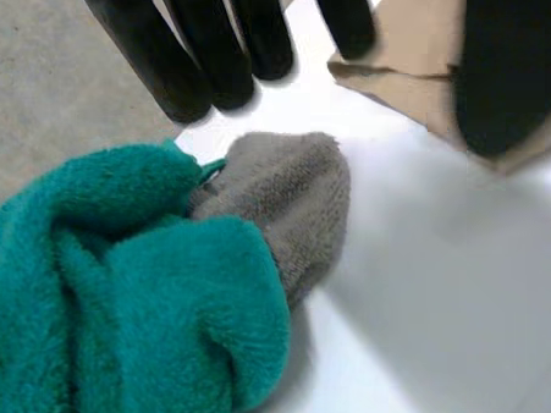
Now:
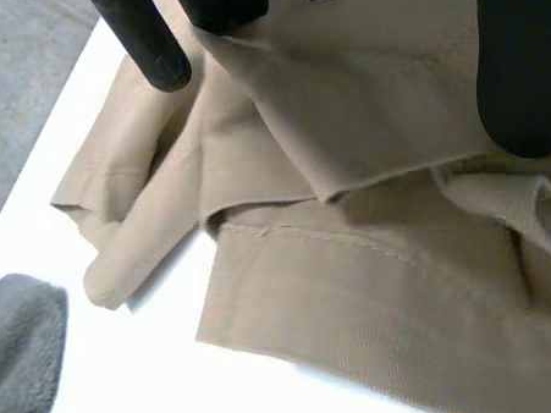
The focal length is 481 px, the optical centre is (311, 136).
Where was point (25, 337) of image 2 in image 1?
[306, 183]
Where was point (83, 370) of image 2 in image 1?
[404, 232]
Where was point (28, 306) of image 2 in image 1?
[315, 150]
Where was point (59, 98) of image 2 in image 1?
out of view
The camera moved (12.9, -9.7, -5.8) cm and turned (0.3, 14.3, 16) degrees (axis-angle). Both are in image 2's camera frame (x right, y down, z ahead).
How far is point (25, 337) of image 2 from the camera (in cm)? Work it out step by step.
Same point in image 1: (306, 183)
Lens distortion: small
Corrected for the turn = (306, 183) rotated by (-0.3, -14.3, -16) degrees = (199, 204)
Parallax in x = 199 - 25 = 174 px
Pixels from centre = 199 - 311 = -112 px
Depth = (focal length * move right - pixels from centre * move ahead) / parallax = (481 * 12.9 - (-112) * (-5.8)) / 174 = (6204.9 - 649.6) / 174 = 5555.3 / 174 = 31.9 cm
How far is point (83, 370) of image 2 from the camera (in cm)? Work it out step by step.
Same point in image 1: (404, 232)
Lens distortion: small
Corrected for the turn = (404, 232) rotated by (-0.3, -14.3, -16) degrees = (307, 220)
Parallax in x = 307 - 83 = 224 px
Pixels from centre = 307 - 311 = -4 px
Depth = (focal length * move right - pixels from centre * move ahead) / parallax = (481 * 12.9 - (-4) * (-5.8)) / 224 = (6204.9 - 23.2) / 224 = 6181.7 / 224 = 27.6 cm
